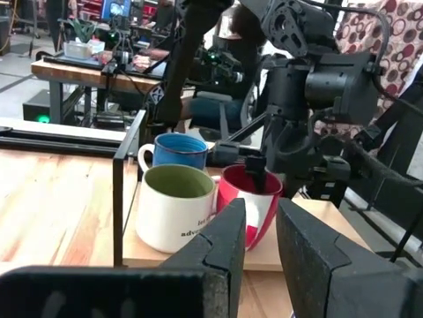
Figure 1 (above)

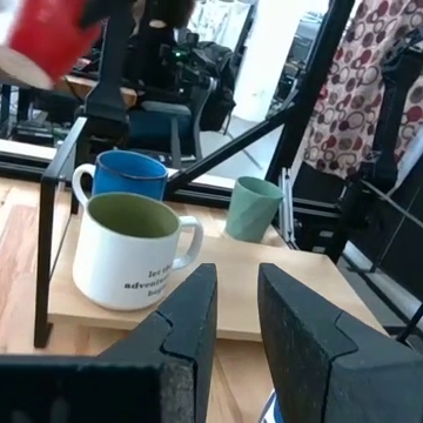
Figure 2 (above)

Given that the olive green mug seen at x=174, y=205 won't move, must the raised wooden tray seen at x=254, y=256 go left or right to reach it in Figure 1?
Left.
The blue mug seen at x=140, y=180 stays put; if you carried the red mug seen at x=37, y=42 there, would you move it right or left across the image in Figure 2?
Right.
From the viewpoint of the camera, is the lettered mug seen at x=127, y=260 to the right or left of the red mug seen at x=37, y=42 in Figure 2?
Right.
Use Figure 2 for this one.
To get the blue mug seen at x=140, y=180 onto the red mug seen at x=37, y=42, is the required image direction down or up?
Up.
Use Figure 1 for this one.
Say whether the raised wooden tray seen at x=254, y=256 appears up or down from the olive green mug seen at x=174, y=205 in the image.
Down.
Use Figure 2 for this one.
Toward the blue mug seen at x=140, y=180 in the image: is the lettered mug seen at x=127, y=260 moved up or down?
Up.
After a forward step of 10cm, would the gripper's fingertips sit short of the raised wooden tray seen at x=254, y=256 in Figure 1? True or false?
True.
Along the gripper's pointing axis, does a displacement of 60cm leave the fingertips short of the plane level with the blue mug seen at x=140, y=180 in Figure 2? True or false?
False.
